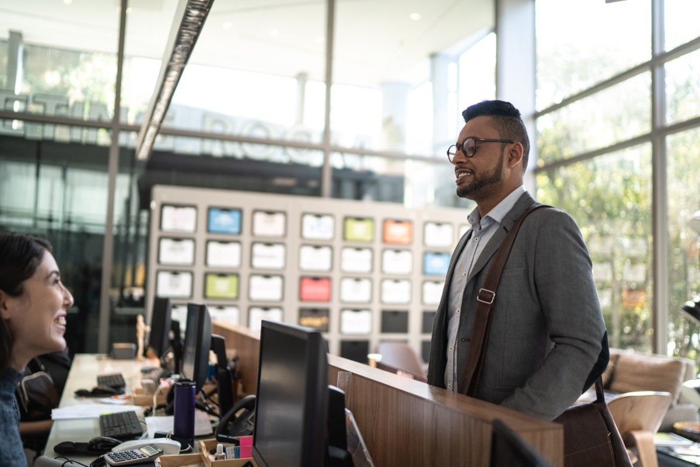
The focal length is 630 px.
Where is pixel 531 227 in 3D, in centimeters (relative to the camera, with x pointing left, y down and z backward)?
(-48, -1, -167)

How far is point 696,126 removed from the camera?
217 inches

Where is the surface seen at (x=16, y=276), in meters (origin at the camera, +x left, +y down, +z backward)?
(0.82, 0.11, -1.54)

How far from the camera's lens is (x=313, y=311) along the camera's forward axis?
6602 mm

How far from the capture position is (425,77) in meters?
7.90

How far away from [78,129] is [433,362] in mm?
5883

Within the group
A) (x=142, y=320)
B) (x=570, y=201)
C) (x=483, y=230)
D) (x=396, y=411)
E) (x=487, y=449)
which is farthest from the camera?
(x=570, y=201)

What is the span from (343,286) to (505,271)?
5096mm

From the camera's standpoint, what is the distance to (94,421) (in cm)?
277

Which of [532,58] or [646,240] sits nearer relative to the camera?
[646,240]

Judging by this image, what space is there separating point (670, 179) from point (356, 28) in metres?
3.97

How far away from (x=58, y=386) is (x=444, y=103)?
5.52 meters

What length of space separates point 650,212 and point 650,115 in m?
0.93

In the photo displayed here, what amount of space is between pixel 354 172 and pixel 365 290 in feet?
4.92

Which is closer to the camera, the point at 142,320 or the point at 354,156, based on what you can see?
the point at 142,320

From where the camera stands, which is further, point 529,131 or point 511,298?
point 529,131

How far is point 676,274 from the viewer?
5730 mm

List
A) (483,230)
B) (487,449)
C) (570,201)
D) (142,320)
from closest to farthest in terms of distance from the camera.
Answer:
(487,449) < (483,230) < (142,320) < (570,201)

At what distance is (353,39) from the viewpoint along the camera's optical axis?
7.70 metres

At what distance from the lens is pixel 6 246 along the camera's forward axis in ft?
5.12

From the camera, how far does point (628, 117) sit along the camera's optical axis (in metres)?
6.38

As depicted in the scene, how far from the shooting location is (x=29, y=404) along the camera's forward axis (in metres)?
3.44

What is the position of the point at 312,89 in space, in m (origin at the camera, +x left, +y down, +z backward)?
(0.45, -1.72, -7.54)
